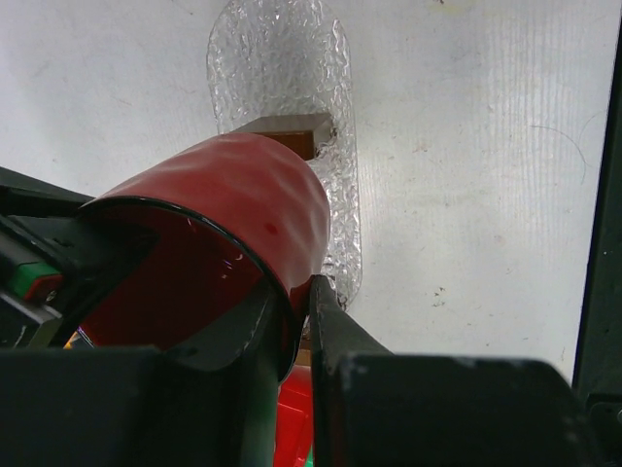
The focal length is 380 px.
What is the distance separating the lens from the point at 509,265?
323 millimetres

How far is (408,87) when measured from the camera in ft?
0.92

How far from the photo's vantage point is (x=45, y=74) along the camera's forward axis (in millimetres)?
345

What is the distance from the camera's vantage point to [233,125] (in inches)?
12.78

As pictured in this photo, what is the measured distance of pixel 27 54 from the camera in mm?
341

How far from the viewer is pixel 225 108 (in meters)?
0.32

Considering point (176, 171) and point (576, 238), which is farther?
point (576, 238)

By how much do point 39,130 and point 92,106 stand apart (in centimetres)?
7.4

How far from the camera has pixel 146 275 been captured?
0.16m

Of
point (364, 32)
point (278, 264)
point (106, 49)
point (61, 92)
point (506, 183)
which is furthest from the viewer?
point (61, 92)

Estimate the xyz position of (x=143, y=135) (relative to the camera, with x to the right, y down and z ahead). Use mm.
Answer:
(-153, -94, 350)

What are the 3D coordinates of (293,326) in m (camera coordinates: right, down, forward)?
(-0.005, 0.029, 0.126)

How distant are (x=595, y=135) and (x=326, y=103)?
0.638ft

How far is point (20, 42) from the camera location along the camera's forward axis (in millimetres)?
337

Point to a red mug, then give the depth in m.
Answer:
(224, 213), 0.112 m

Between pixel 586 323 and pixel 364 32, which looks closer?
pixel 364 32

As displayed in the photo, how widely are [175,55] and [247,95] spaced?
6.8 centimetres

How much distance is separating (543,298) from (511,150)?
0.14m
